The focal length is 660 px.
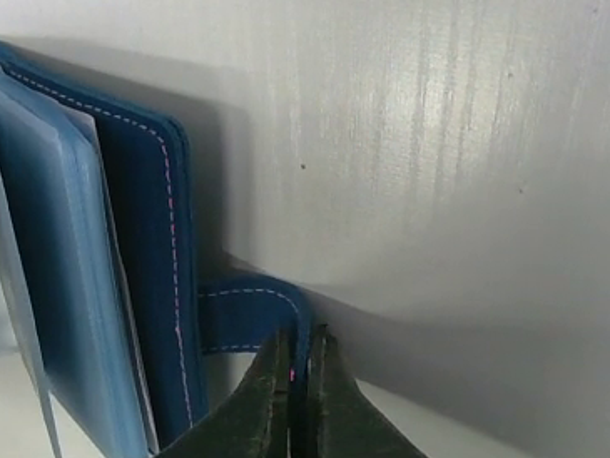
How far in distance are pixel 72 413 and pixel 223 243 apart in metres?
0.066

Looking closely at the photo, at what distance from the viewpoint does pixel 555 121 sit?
10.1cm

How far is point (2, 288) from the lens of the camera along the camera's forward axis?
0.579 feet

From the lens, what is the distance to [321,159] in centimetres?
12.8

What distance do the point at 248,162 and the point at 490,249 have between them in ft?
0.174

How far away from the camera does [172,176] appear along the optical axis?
0.416 feet

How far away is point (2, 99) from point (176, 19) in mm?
40

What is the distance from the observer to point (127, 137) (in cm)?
12.9

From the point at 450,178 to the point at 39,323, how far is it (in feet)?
0.365

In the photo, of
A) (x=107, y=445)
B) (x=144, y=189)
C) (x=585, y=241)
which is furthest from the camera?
(x=107, y=445)

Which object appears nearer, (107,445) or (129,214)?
(129,214)

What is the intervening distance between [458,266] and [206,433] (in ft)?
0.186

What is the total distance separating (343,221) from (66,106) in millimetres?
60

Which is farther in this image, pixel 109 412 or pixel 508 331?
pixel 109 412

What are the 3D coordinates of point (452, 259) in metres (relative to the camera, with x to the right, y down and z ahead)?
(0.027, 0.006, 0.121)

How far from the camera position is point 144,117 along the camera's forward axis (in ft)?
0.413

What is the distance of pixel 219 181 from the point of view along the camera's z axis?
0.475ft

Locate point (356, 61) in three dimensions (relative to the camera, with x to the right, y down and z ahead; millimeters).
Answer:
(9, -29, 116)

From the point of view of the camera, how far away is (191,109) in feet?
0.462

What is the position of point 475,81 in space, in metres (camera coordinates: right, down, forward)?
(0.027, -0.024, 0.106)

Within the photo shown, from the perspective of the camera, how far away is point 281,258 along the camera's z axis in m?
0.144

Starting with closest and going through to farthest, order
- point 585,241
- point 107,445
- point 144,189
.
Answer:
1. point 585,241
2. point 144,189
3. point 107,445
